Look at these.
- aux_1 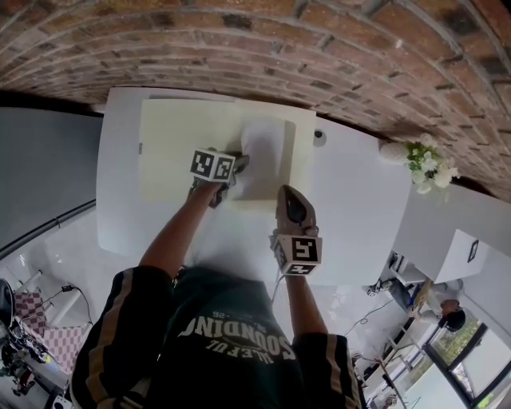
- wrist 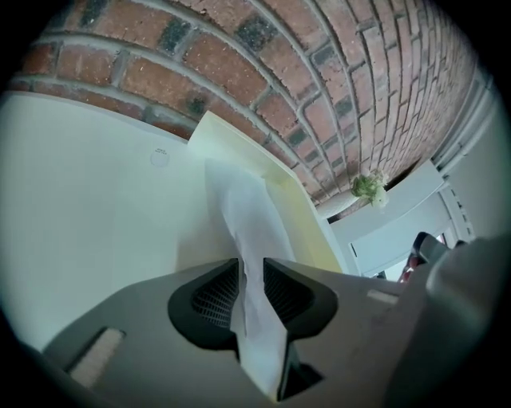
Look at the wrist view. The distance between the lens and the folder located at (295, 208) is 213 millimeters.
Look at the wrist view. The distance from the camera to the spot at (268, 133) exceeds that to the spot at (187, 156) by 56 millimeters.
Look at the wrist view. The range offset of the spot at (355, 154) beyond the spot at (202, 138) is 163 millimeters.
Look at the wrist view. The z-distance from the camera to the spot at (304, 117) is 179 millimeters.
